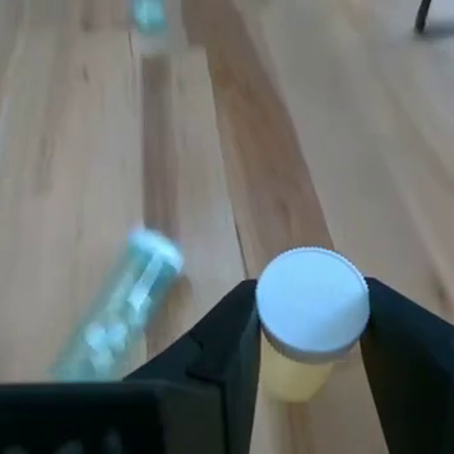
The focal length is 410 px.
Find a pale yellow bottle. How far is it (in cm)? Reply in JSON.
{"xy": [311, 286], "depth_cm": 9.4}
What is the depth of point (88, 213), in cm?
20.6
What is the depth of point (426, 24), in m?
0.306
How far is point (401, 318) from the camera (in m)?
0.080
